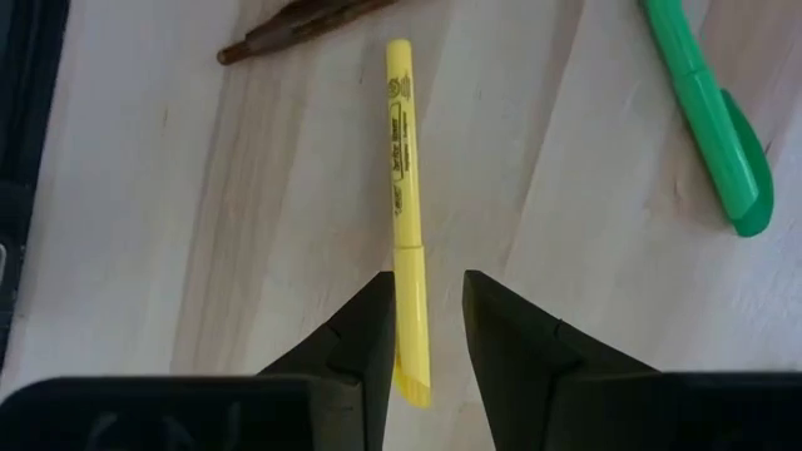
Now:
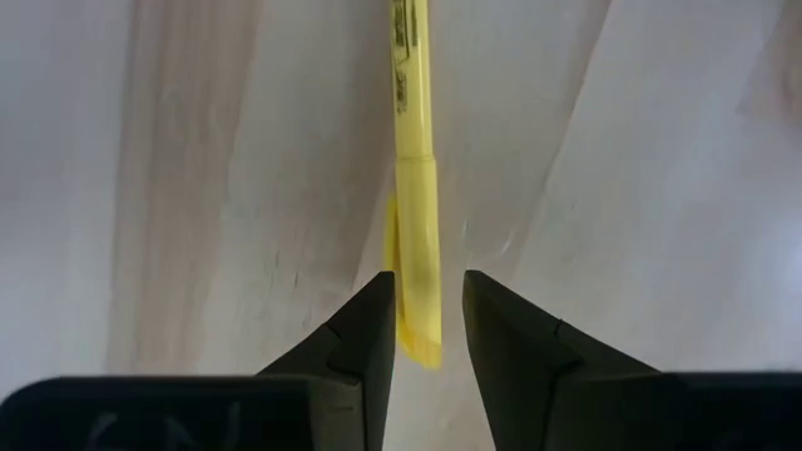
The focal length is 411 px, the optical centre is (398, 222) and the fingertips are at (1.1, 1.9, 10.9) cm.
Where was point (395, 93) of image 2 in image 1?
[393, 202]
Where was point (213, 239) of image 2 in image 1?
[256, 301]
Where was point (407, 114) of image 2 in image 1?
[402, 214]
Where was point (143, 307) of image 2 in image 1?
[197, 351]
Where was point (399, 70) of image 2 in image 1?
[396, 186]
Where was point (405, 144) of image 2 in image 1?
[401, 236]
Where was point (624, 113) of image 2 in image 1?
[563, 206]
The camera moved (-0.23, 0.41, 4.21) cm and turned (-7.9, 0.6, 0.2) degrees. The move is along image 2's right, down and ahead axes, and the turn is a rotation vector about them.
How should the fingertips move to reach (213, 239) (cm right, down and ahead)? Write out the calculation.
In image 1: (256, 301)
Lens distortion: small
With the camera's turn undone = (256, 301) rotated by (7.9, -0.6, -0.2) degrees = (254, 244)
Shift in x = 254 - 213 = 41 px
Pixels from centre = 254 - 398 = -144 px
Depth = (focal length · move right - pixels from centre · move ahead) / shift = (411 · (-0.23) - (-144) · 4.21) / 41 = (-94.53 - (-606.24)) / 41 = 511.71 / 41 = 12.5 cm
Right of the camera = (x - centre x) · depth / focal length = (213 - 398) · 12.5 / 411 = -5.6 cm
Down from the camera = (y - centre y) · depth / focal length = (239 - 222) · 12.5 / 411 = 0.5 cm
From the fingertips = (right, down, depth) - fingertips = (-5.6, 0.5, 12.5) - (1.1, 1.9, 10.9) = (-6.7, -1.4, 1.6) cm
Would the fingertips close on that exact spot? no
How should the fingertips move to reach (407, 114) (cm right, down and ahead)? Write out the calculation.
In image 1: (402, 214)
Lens distortion: small
With the camera's turn undone = (402, 214) rotated by (7.9, -0.6, -0.2) degrees = (398, 157)
Shift in y = 157 - 114 = 43 px
Pixels from centre = 157 - 222 = -65 px
Depth = (focal length · move down - pixels from centre · move ahead) / shift = (411 · 0.41 - (-65) · 4.21) / 43 = (168.51 - (-273.65)) / 43 = 442.16 / 43 = 10.3 cm
Right of the camera = (x - centre x) · depth / focal length = (407 - 398) · 10.3 / 411 = 0.2 cm
Down from the camera = (y - centre y) · depth / focal length = (114 - 222) · 10.3 / 411 = -2.7 cm
From the fingertips = (right, down, depth) - fingertips = (0.2, -2.7, 10.3) - (1.1, 1.9, 10.9) = (-0.9, -4.6, -0.6) cm
Would the fingertips close on that exact spot? no
